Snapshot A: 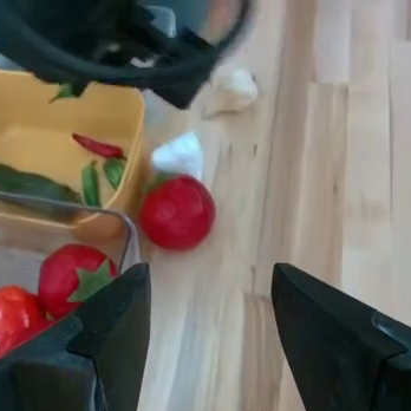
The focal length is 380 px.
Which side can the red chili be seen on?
left
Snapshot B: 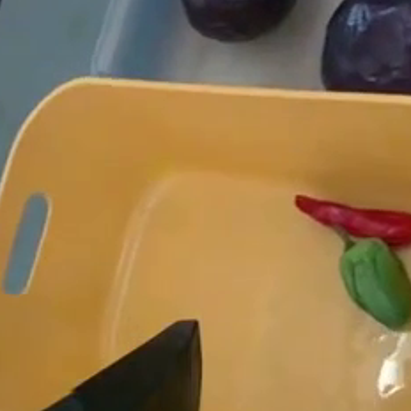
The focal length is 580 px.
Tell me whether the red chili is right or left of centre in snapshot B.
right
